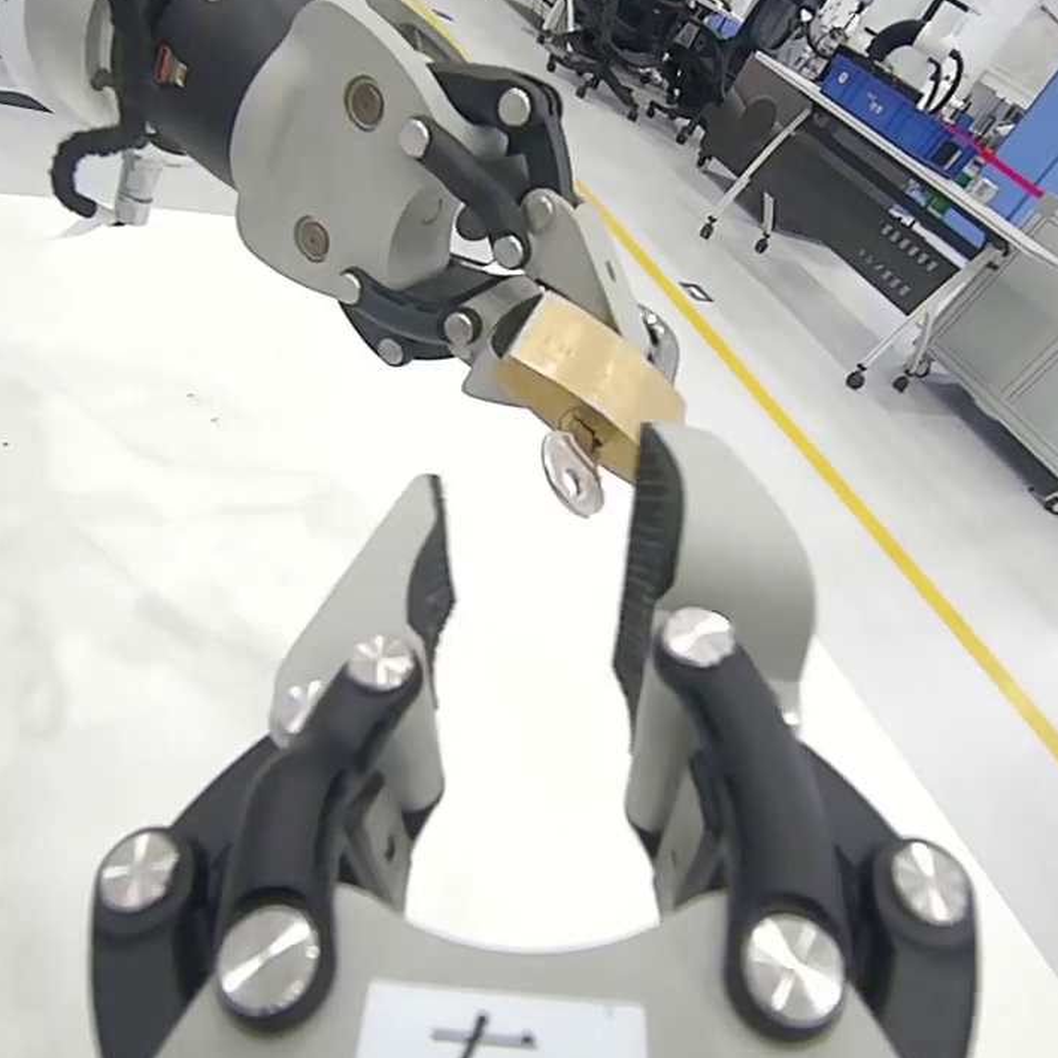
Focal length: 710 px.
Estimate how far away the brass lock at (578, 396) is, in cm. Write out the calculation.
Physical size ≈ 2.7 cm
Edges: (552, 430), (623, 340)
Size in pixels = √((623 - 552)² + (430 - 340)²) = 115 px
Depth = focal length × physical size / size in pixels = 710 × 2.7 / 115 = 16.7 cm
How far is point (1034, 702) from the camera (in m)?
1.766
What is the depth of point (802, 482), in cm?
208.7
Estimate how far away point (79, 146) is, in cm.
18.4
